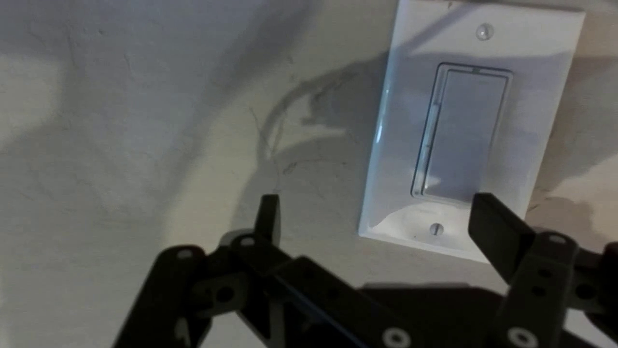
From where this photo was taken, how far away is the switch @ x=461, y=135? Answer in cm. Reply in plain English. The switch @ x=461, y=135 sits 17.0 cm from the camera.
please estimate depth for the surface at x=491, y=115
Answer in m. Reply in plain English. The surface at x=491, y=115 lies at roughly 0.165 m from the camera.
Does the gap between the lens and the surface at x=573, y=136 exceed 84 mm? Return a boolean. true
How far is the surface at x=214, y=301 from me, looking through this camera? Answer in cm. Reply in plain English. The surface at x=214, y=301 appears at a camera distance of 11.3 cm.
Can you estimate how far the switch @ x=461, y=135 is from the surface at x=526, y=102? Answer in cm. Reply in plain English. The real-world distance between the surface at x=526, y=102 and the switch @ x=461, y=135 is approximately 3.1 cm.
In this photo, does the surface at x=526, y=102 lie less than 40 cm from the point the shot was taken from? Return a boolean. true
